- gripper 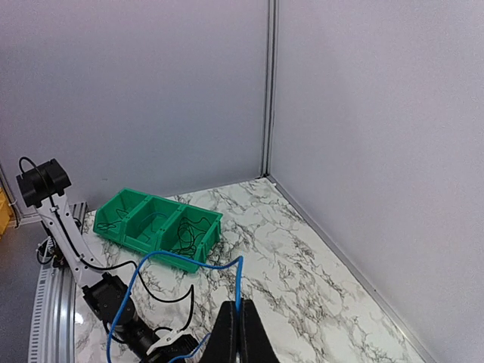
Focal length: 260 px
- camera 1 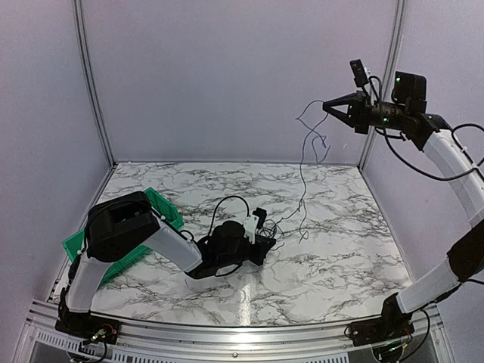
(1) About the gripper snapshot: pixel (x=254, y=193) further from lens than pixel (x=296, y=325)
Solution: yes
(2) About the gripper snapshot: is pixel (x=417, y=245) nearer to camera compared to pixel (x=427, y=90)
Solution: no
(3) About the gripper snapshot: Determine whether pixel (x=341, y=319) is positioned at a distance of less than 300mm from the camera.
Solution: no
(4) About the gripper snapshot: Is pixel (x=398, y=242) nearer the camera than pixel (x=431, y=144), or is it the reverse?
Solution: pixel (x=431, y=144)
